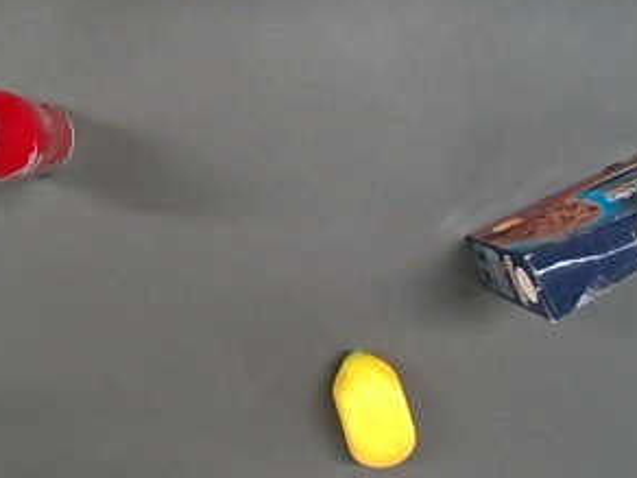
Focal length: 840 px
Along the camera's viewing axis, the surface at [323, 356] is 0.601 m out.
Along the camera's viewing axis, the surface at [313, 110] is 0.582 m out.
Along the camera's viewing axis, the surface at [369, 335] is 0.604 m out.
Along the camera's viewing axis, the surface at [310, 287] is 0.595 m out.
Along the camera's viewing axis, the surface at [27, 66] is 0.553 m out.
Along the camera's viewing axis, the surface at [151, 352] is 0.585 m out.
